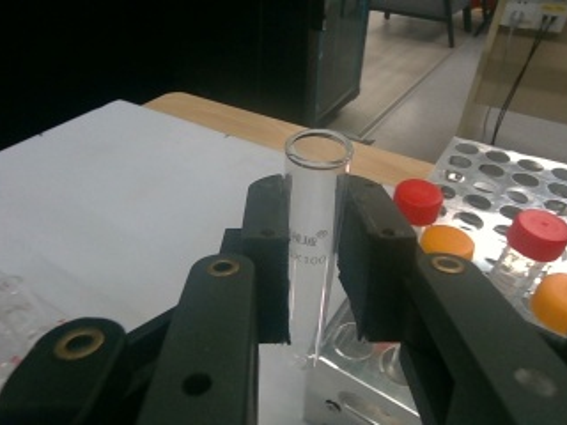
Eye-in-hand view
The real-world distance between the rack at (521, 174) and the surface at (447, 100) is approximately 226.3 centimetres.
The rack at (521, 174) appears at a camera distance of 28.6 centimetres.
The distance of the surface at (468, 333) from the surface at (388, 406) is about 12.5 centimetres.
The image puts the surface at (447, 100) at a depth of 229.9 centimetres.
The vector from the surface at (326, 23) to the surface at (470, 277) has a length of 163.6 centimetres.
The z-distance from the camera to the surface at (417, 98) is 231.1 centimetres.
